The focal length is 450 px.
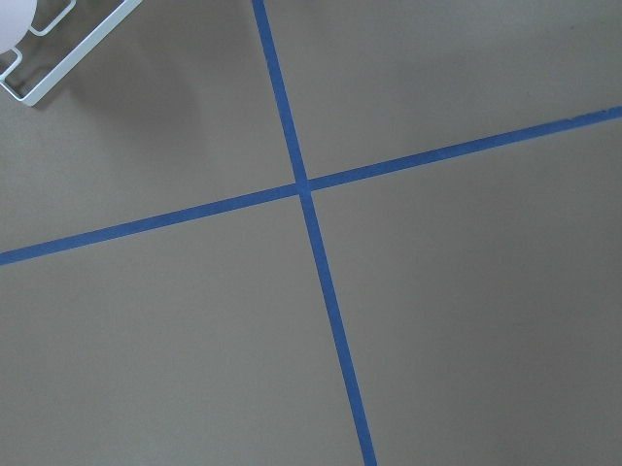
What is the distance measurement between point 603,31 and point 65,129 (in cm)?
46.0

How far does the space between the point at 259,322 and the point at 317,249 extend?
7.5 cm

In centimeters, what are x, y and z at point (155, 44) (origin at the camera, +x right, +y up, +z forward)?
(-12.9, 15.9, 37.5)

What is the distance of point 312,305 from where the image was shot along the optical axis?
1.210ft

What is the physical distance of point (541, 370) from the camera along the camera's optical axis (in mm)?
371

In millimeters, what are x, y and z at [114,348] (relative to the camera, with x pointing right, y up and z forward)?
(-159, -91, 365)

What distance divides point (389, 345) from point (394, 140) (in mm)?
169

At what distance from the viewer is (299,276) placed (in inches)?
14.55

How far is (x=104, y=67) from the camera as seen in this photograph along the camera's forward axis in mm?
373

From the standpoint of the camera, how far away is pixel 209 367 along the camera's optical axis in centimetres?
36.5

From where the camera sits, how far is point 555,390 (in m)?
0.37

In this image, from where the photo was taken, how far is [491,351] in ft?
1.22

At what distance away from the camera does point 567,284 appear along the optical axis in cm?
37.4

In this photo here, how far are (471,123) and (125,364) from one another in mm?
346

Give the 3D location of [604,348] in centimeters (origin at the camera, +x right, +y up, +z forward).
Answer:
(24.2, -9.3, 37.2)

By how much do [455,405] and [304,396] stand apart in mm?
123

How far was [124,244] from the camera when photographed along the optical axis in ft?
1.21

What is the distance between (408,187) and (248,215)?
0.13m
